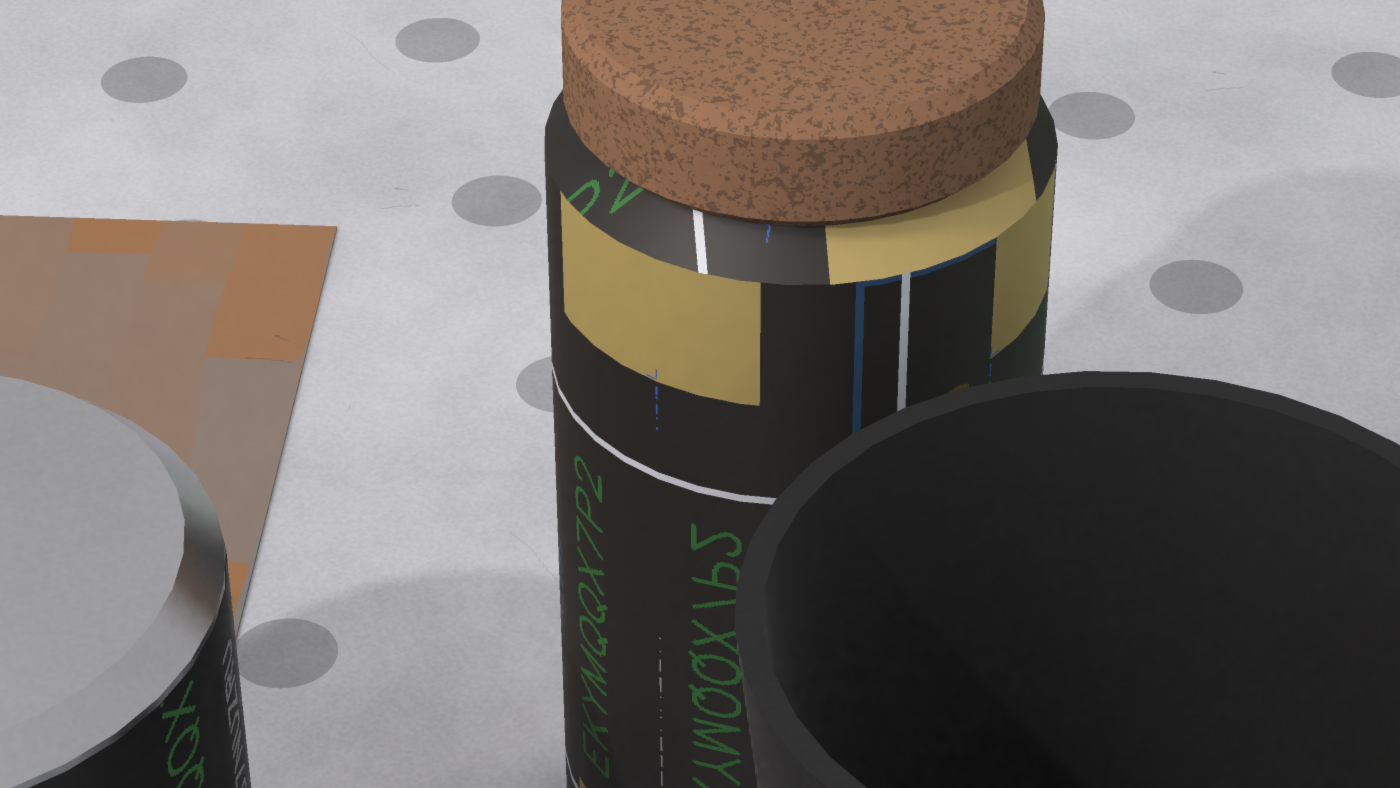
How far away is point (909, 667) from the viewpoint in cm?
42.6

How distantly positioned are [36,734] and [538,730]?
0.552 ft

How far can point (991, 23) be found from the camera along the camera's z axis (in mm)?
428

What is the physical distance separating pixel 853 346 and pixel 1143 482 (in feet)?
0.12

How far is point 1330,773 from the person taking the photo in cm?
42.7

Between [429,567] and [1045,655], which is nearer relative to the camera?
[1045,655]

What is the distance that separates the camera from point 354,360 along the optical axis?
609 mm

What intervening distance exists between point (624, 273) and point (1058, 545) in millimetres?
59

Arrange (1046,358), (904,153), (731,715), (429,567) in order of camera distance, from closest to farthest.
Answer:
(904,153), (731,715), (429,567), (1046,358)

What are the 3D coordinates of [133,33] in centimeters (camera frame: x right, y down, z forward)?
(-10.5, -6.7, 69.0)

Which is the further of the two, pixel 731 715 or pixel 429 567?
pixel 429 567

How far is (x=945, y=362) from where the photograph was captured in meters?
0.43

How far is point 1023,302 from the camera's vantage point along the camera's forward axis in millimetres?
441

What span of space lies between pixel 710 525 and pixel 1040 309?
0.05 meters

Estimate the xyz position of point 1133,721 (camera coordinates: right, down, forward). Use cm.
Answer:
(5.1, 3.9, 43.8)

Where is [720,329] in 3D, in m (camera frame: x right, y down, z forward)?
(0.002, -0.007, 0.427)

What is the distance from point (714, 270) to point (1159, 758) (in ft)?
0.26

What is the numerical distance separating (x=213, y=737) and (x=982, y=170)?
108mm

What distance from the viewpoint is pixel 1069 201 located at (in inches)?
25.39

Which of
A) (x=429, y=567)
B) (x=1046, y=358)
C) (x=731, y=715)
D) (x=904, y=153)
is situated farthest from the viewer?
(x=1046, y=358)

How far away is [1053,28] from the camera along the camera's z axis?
27.17 inches

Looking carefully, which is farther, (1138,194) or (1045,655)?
(1138,194)

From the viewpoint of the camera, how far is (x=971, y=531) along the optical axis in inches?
16.60
